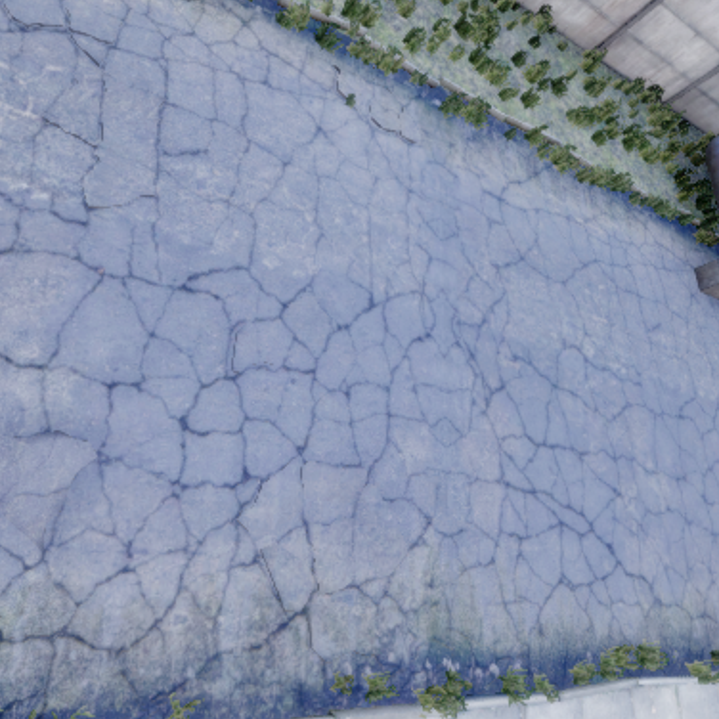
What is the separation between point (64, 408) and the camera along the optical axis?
5862 millimetres

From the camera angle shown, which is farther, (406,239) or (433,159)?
(433,159)

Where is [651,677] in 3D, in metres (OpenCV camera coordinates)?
(3.96, 4.22, 8.46)

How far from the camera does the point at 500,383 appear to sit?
28.7 feet

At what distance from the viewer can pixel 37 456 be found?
554cm

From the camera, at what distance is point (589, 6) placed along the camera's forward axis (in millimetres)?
12271

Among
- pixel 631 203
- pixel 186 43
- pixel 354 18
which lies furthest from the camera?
pixel 631 203

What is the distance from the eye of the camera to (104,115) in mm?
6743

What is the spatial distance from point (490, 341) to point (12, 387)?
5.89 metres

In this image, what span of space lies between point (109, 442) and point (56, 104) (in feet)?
11.8

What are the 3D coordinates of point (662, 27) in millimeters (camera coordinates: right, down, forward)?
(6980, -7640, 12618)

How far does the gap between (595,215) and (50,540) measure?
10271mm

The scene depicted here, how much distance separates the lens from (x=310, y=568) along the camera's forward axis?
6.62m

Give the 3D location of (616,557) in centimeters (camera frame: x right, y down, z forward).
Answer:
(377, 282, 897)

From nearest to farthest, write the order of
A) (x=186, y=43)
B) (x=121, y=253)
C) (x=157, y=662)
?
(x=157, y=662), (x=121, y=253), (x=186, y=43)

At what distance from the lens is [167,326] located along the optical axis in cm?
653

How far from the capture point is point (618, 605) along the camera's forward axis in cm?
872

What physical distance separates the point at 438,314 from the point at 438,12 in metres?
6.31

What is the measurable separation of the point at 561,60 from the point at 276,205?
893 centimetres

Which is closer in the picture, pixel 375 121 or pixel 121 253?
pixel 121 253

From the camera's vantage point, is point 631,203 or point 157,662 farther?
point 631,203

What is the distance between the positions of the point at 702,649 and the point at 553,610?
10.4ft

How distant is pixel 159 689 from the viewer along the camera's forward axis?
224 inches
